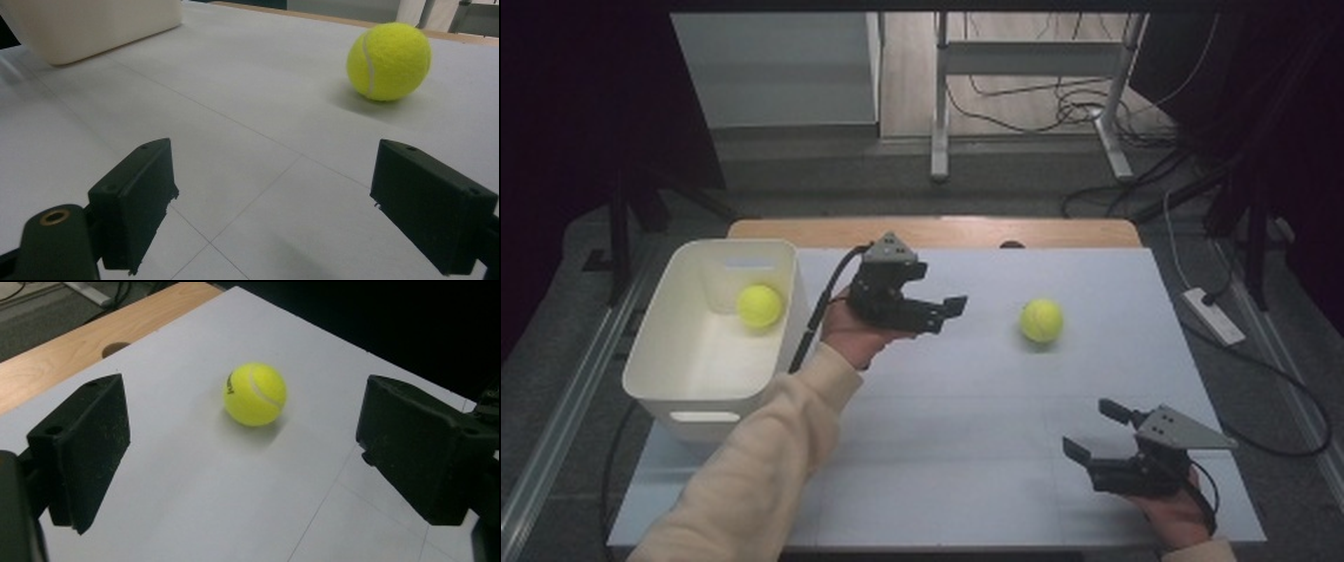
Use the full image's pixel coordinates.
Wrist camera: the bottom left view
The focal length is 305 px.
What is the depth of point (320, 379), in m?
0.413
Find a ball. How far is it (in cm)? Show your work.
Pixel: (257, 396)
Opposite edges: (225, 383), (283, 405)
Apparent size = sqrt((283 - 225)^2 + (405 - 383)^2) = 62 px
True size: about 6.2 cm
Distance = focal length * true size / apparent size = 305 * 6.2 / 62 = 30.5 cm
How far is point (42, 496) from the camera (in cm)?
7.1
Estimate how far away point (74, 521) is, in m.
0.076
